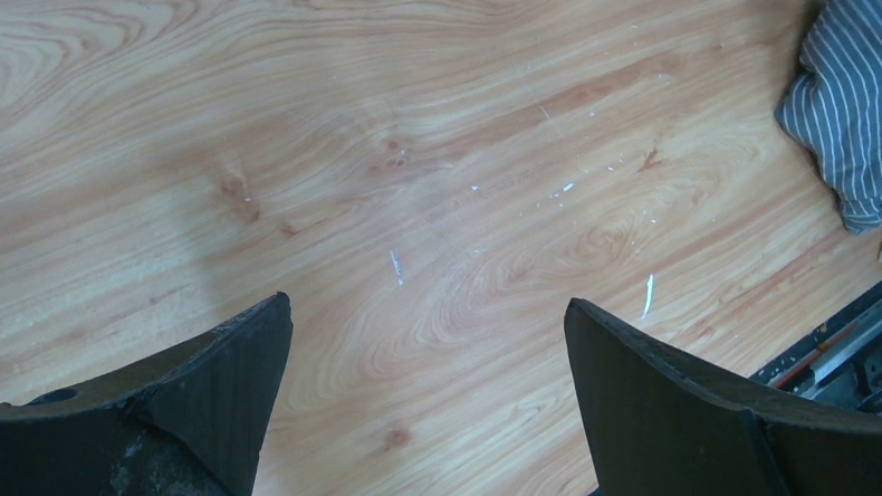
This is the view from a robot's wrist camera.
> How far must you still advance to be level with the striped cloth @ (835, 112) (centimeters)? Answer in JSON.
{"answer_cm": 24.9}
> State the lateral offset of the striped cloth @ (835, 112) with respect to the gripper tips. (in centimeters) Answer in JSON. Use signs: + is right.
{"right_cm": 32.6}
